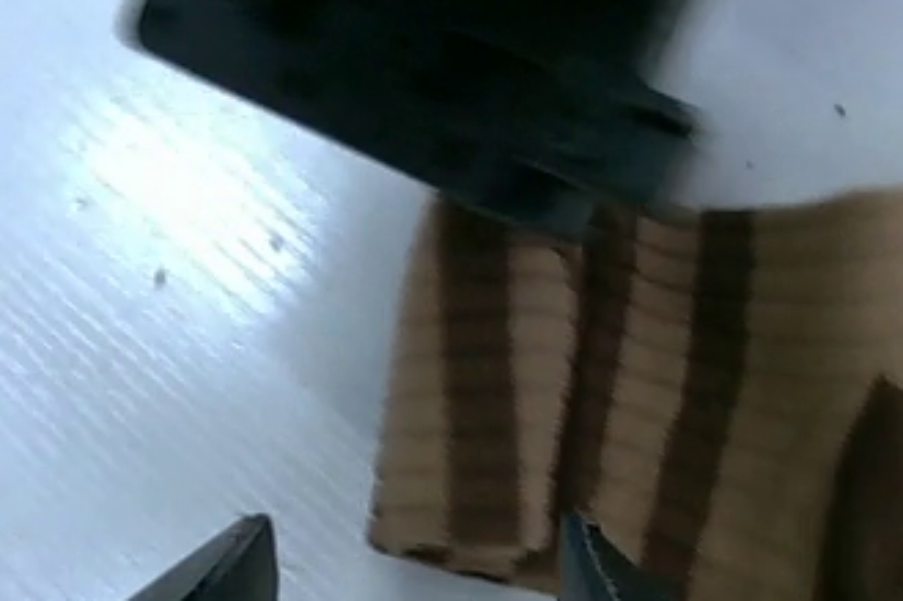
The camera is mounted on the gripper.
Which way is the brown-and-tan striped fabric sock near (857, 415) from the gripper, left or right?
I'd say right.
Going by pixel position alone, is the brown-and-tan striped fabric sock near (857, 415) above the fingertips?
Yes.
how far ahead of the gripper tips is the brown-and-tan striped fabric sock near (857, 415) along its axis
1.6 in forward.
